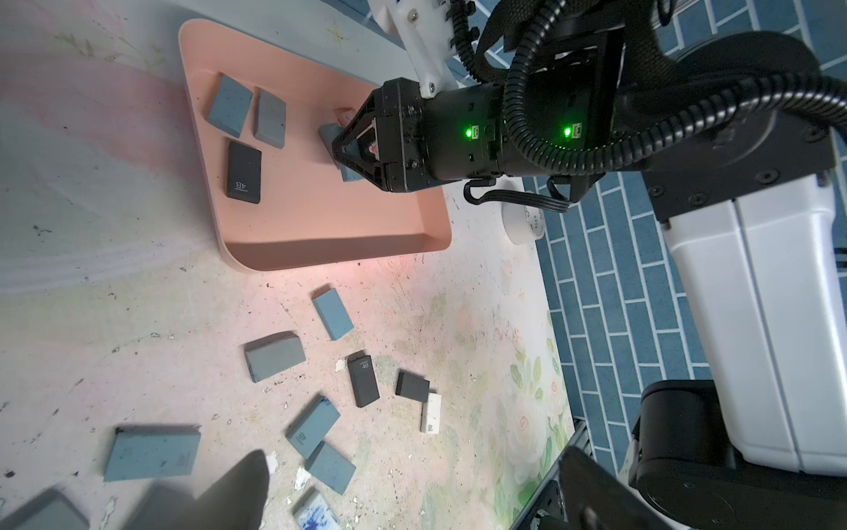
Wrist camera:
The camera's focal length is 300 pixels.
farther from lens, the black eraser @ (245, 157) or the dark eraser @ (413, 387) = dark eraser
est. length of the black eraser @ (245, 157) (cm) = 4.8
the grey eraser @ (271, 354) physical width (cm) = 3.1
